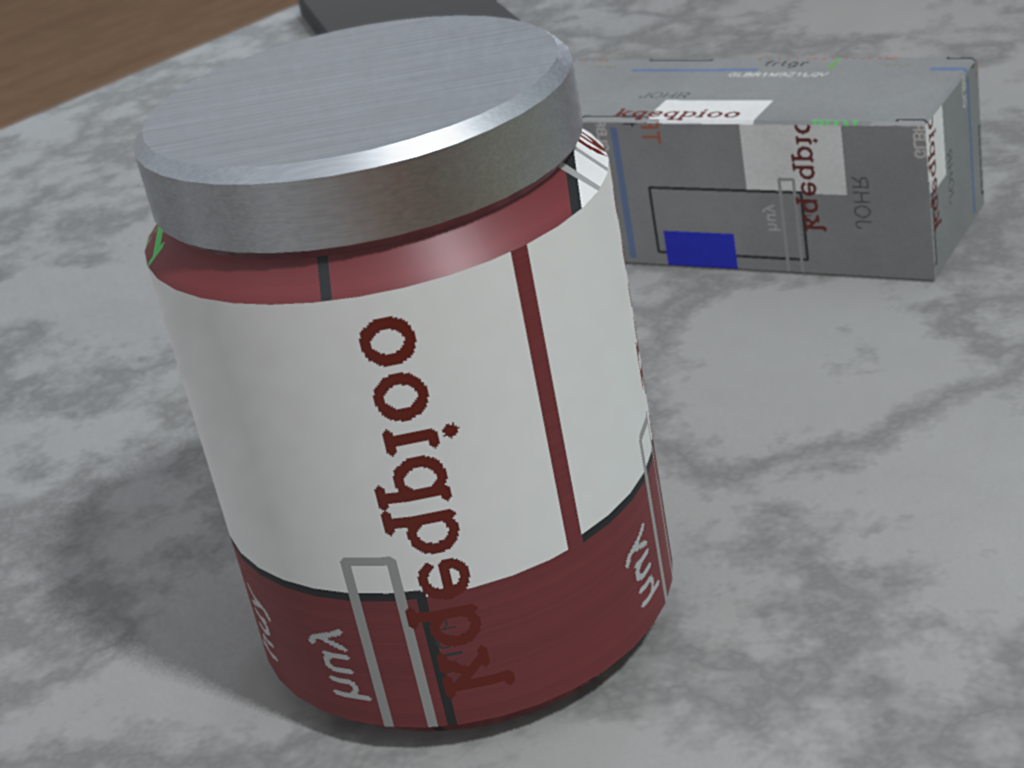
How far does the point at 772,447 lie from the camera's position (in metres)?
0.35

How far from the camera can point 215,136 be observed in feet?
0.85

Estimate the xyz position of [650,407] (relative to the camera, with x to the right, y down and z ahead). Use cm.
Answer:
(3.1, 0.5, 37.9)

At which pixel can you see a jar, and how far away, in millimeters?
[412, 365], 251 millimeters

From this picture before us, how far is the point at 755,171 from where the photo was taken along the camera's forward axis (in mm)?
417

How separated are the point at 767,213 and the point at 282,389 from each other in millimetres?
197

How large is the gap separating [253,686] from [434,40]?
12.4cm

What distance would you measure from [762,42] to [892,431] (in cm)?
27.7

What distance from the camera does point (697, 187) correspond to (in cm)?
42.7

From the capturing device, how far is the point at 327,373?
25.2 cm

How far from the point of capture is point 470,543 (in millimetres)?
267

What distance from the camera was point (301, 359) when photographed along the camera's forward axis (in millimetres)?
252

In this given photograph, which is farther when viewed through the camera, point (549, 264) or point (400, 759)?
point (400, 759)

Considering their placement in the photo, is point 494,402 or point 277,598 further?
point 277,598

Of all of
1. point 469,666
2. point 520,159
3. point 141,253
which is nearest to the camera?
point 520,159

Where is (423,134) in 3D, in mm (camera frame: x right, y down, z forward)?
(-13, -36, 243)

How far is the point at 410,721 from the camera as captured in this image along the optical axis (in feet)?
0.93

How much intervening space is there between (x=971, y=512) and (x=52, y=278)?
30.7 centimetres
